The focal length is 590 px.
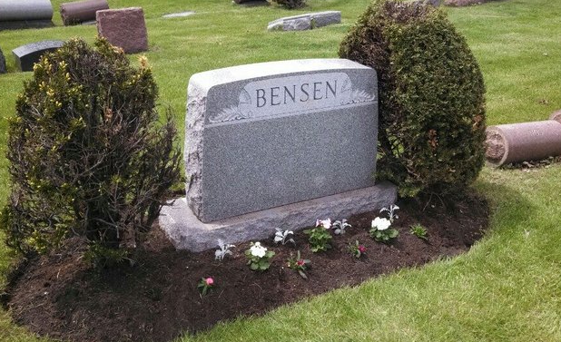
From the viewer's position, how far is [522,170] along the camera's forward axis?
640 centimetres

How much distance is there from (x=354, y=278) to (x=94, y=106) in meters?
2.23

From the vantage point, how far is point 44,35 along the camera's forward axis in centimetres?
1426

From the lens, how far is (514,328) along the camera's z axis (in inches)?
151

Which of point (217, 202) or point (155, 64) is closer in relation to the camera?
point (217, 202)

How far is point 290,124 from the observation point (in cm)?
468

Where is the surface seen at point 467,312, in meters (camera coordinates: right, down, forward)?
(1.26, 0.96, 3.97)

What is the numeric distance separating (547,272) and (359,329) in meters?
1.65

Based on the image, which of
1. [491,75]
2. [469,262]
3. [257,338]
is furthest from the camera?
[491,75]

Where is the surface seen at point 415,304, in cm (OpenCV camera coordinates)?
(93, 92, 406)

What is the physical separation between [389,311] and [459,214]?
165 centimetres

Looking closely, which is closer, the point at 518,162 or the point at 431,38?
the point at 431,38

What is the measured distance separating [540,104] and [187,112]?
597 cm

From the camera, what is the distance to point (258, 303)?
4079 mm

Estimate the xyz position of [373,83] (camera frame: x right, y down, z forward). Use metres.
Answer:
(0.79, -0.74, 4.98)

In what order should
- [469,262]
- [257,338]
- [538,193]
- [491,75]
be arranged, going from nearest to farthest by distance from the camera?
[257,338] → [469,262] → [538,193] → [491,75]

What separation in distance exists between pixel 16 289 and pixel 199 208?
4.73ft

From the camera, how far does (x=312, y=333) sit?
3778 millimetres

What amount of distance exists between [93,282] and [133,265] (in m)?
0.32

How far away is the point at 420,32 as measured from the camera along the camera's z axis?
4.76 meters

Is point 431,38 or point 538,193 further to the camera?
point 538,193

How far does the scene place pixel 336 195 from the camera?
5.12 m

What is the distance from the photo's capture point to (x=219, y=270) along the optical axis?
14.0 ft
